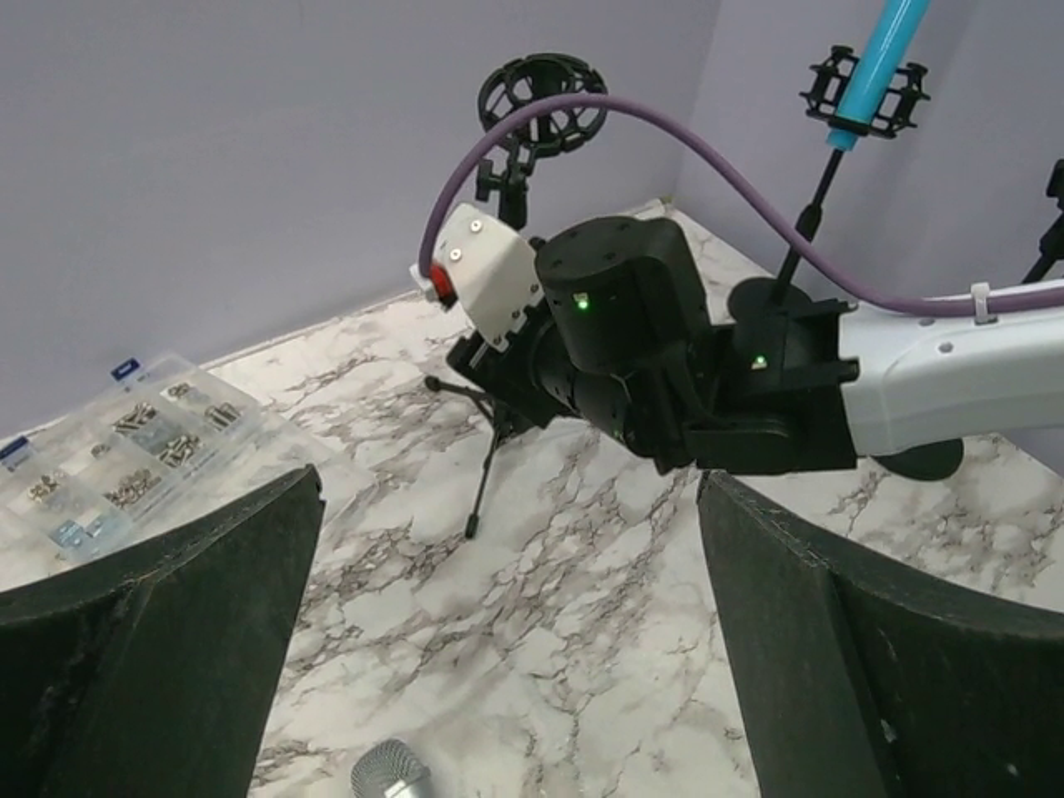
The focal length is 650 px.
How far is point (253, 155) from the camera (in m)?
0.601
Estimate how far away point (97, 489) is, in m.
0.578
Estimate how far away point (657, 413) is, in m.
0.331
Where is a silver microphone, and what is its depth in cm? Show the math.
Pixel: (389, 772)
Endpoints: (353, 768), (428, 768)
Apparent size = 428 - 353 = 75 px
Actual size: about 4.8 cm
Depth = focal length * actual size / apparent size = 650 * 4.8 / 75 = 41.6 cm
